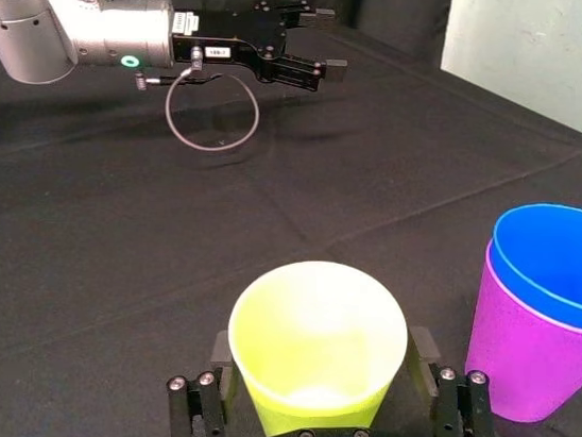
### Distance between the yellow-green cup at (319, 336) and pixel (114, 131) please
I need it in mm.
371mm.

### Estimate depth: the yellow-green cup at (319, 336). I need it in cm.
18.4cm.

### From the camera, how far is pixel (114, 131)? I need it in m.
0.456m.

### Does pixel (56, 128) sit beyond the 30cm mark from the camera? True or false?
True.

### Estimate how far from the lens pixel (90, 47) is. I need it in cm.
33.8cm.

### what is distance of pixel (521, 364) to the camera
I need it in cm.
17.3cm.

